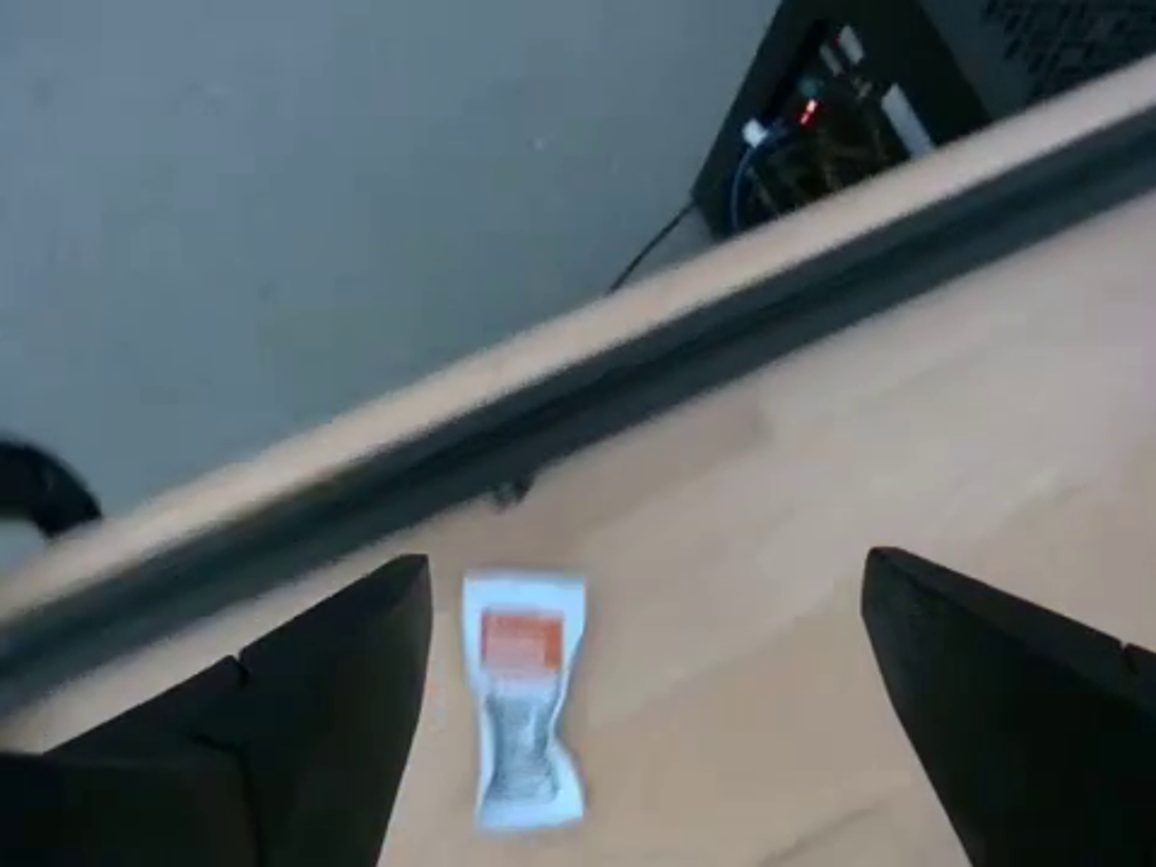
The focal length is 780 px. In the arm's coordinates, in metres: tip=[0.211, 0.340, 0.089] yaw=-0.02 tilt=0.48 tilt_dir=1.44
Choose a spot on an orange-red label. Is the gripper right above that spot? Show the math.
Orange-red label: at (523, 634)
Going straight down, the gripper lands at: (590, 560)
Offset right in the image: about -0.018 m
Offset up in the image: about -0.019 m
Image right, in the arm's axes = (cos(yaw), sin(yaw)) = (cos(-0.02), sin(-0.02)) = (1.000, -0.020)
Image up, in the arm's axes = (-sin(yaw), cos(yaw)) = (0.020, 1.000)
Move = offset right * image right + offset up * image up = -0.018 * (1.000, -0.020) + (-0.019) * (0.020, 1.000) = (-0.018, -0.019) m
New position = tip + move = (0.211, 0.340) + (-0.018, -0.019) = (0.193, 0.321) m
Distance to move = sqrt((-0.018)^2 + (-0.019)^2) = 0.026 m
Lined up (within 0.02 m)? 0.026 >= 0.02, so no
